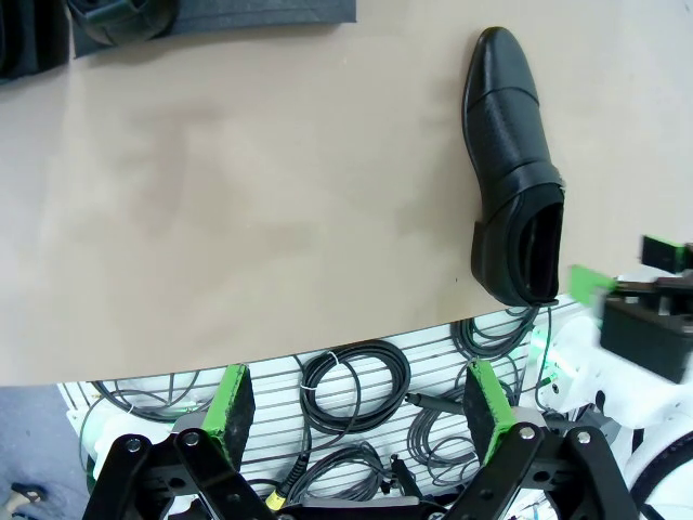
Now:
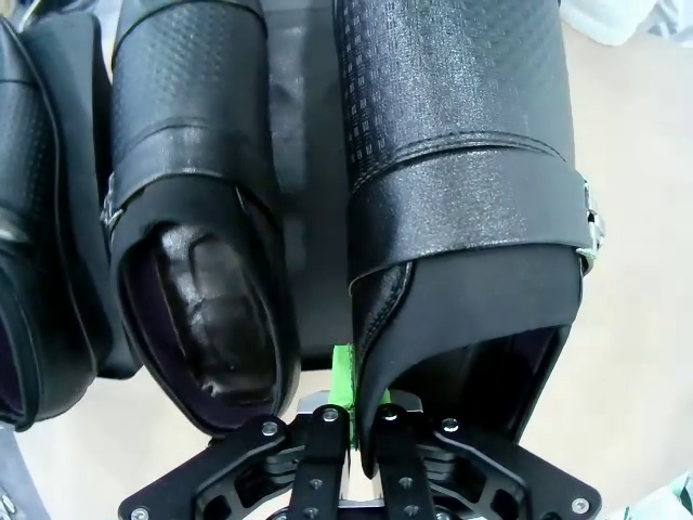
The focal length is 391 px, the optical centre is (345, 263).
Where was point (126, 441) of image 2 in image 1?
[23, 191]
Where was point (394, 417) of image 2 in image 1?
on the gripper
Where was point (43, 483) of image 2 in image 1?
out of view
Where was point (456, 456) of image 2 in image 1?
on the gripper
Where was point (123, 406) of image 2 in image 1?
[24, 150]
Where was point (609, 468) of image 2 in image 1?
hidden
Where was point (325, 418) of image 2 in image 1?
on the gripper
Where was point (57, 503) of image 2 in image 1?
out of view
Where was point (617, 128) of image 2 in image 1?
out of view
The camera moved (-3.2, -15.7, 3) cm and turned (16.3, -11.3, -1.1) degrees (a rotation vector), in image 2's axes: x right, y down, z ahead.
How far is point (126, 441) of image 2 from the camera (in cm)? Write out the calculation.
In image 1: (23, 191)
Lens distortion: too large to triangulate
Depth by eye: about 30.6 cm
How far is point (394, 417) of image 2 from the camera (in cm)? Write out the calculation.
In image 1: it moves with the camera, so can't triangulate
Depth by eye: about 10.6 cm
